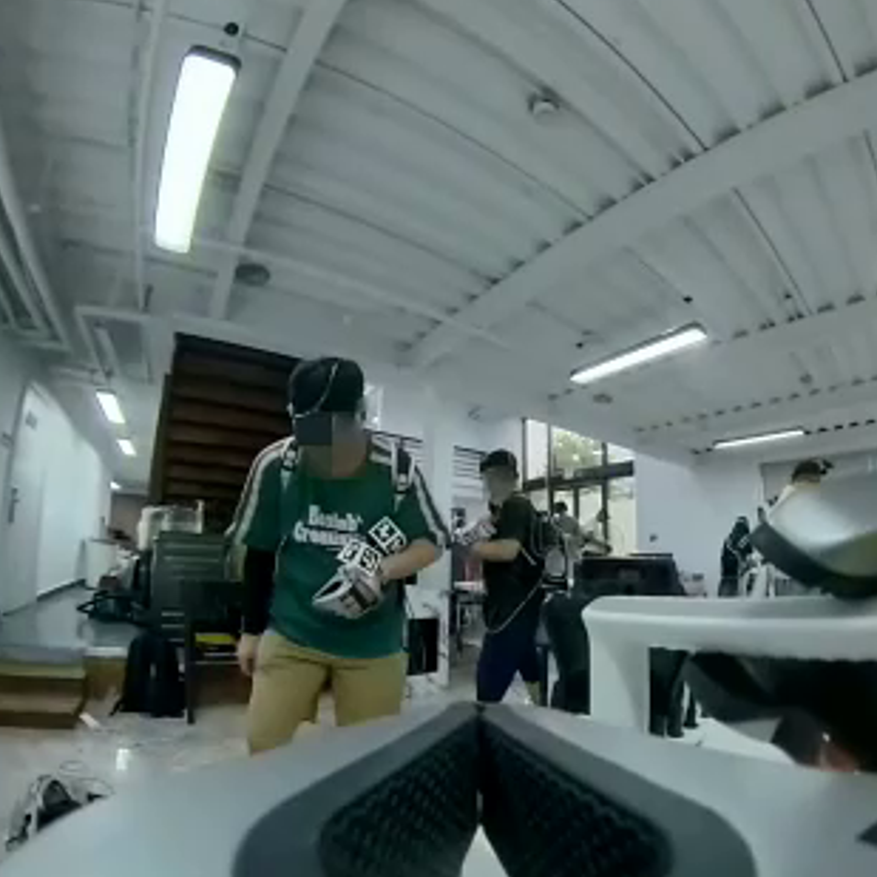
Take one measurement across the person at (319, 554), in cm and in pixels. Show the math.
Actual span ≈ 57.8 cm
Edges: (242, 556), (438, 551)
Span in pixels = √((438 − 242)² + (556 − 551)²) = 196 px
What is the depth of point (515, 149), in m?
1.65
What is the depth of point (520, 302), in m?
2.67
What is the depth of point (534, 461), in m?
5.00
